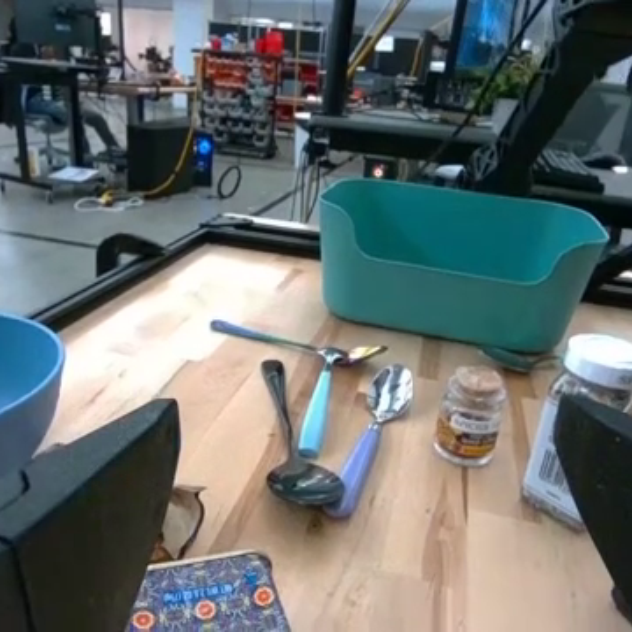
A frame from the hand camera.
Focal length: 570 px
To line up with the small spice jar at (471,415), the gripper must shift right.
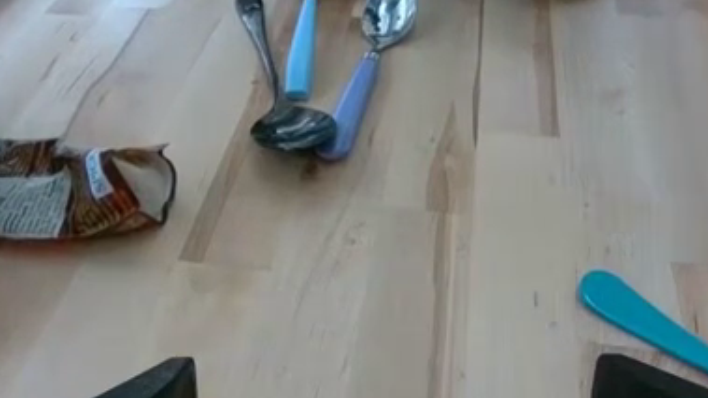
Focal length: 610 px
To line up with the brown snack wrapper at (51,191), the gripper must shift left.
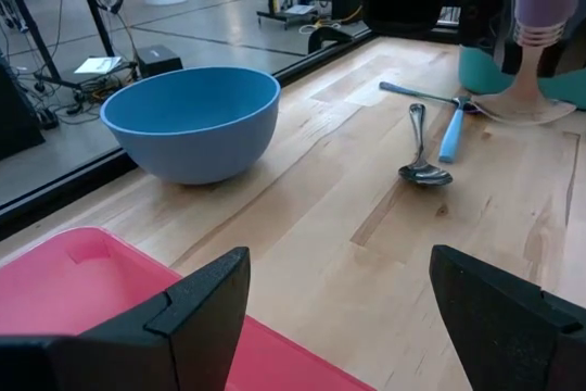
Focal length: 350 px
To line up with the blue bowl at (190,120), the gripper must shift left.
